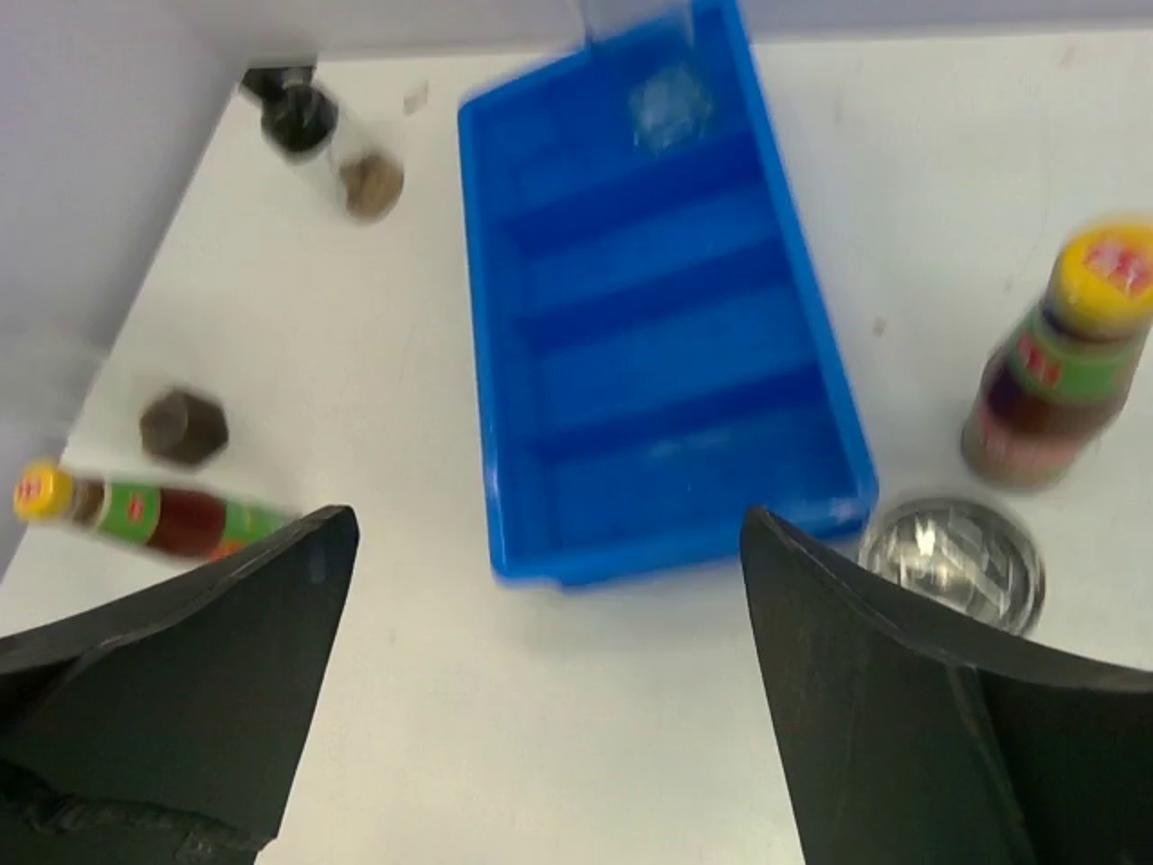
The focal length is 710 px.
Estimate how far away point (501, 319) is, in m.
0.450
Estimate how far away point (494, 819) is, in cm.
42.7
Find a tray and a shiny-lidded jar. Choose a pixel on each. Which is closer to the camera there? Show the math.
Tray: at (602, 415), depth ≈ 41.4 cm
Shiny-lidded jar: at (1054, 382), depth ≈ 26.1 cm
Compare the depths: 26.1 < 41.4
Closer to the camera: shiny-lidded jar
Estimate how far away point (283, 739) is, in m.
0.114
